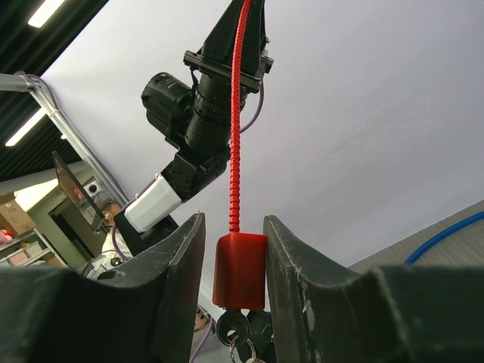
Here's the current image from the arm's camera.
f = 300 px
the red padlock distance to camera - 5 inches.
